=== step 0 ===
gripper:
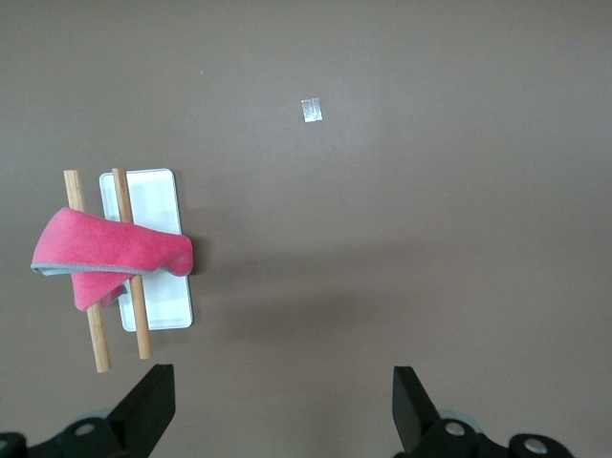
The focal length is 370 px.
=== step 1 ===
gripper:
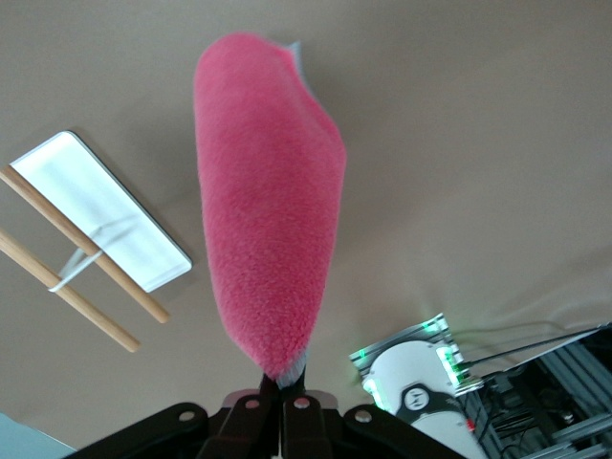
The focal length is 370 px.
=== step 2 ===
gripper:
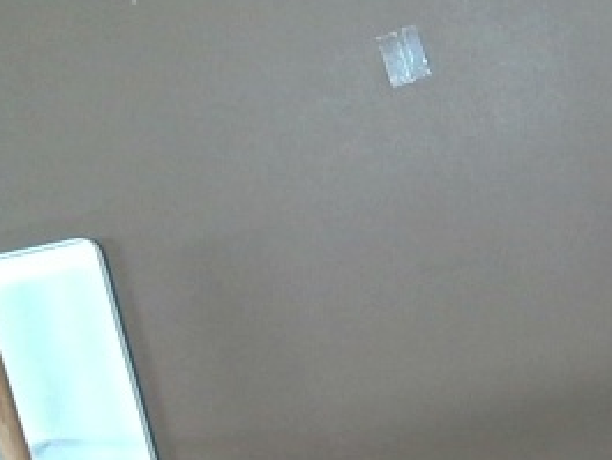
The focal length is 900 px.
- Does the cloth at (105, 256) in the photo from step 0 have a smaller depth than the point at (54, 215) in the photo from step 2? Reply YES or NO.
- YES
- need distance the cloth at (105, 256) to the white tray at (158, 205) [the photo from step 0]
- around 14.3 centimeters
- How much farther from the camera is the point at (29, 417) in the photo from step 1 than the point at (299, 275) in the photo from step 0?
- 11.4 centimeters
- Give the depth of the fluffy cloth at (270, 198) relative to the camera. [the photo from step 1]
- around 15.7 centimeters
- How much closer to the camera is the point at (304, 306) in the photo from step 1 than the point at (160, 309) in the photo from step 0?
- 43.1 centimeters
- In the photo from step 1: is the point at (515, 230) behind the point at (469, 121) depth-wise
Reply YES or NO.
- YES
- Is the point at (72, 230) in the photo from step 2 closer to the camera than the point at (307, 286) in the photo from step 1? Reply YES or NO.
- NO
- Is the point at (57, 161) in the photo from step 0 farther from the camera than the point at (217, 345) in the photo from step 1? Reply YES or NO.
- NO
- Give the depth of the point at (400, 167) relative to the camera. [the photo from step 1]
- around 53.0 centimeters
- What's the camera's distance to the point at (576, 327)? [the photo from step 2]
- around 52.7 centimeters
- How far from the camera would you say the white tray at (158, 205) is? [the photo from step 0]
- around 54.2 centimeters
